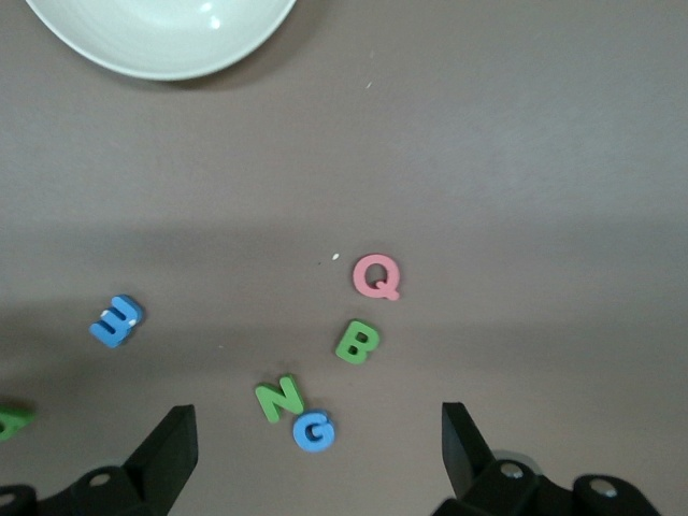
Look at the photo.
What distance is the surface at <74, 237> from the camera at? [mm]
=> 305
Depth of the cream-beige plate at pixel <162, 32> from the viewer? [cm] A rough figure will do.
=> 28
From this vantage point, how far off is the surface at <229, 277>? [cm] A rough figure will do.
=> 31
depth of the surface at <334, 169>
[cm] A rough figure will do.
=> 30
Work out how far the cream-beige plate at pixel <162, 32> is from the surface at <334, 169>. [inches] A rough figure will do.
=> 6
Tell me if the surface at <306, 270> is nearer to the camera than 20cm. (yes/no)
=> no
